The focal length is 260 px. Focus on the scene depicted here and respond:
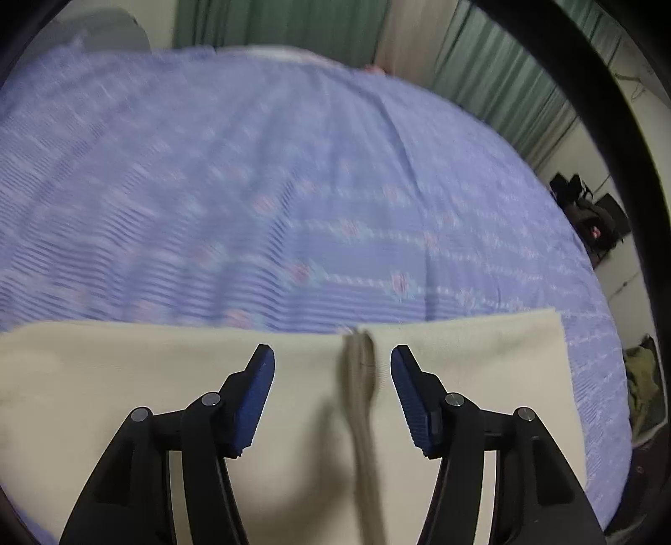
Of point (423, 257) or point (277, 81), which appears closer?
point (423, 257)

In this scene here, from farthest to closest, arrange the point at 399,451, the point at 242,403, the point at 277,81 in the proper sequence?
the point at 277,81
the point at 399,451
the point at 242,403

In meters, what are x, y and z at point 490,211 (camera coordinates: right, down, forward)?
(0.250, -0.115, 0.342)

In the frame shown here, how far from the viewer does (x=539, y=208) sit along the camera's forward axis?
1.564ft

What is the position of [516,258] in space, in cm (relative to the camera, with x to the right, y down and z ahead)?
(26.2, -3.7, 29.9)

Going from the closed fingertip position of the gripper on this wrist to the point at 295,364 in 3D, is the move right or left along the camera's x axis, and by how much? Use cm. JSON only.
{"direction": "left", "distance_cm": 2.2}

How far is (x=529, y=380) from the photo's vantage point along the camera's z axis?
0.188 metres

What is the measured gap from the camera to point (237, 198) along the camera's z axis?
21.3 cm

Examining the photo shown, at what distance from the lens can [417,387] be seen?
0.269ft

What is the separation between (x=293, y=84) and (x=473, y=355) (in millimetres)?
605

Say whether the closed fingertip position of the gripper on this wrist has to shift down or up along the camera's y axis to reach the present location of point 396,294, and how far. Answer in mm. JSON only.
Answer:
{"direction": "up", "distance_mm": 26}

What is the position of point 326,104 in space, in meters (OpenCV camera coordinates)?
(-0.011, -0.327, 0.388)

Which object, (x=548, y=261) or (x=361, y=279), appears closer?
(x=361, y=279)

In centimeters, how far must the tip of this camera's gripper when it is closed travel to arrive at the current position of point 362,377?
3.6

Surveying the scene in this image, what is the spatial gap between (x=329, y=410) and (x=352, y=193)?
0.206 meters

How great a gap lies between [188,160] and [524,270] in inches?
17.68

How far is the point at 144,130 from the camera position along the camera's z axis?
0.247m

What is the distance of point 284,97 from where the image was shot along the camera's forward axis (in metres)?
0.373

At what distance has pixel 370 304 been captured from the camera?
19.5 centimetres

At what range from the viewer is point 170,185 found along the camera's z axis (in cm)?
20.4

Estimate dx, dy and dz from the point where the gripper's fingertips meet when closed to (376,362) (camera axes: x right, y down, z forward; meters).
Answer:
(0.026, 0.011, 0.014)

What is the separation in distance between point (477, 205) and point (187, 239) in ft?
1.246

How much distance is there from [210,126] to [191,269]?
234 millimetres

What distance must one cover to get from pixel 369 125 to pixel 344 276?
1.039ft

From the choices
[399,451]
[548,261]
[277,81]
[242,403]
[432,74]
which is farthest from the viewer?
[432,74]

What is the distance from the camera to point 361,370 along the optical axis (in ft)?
0.501
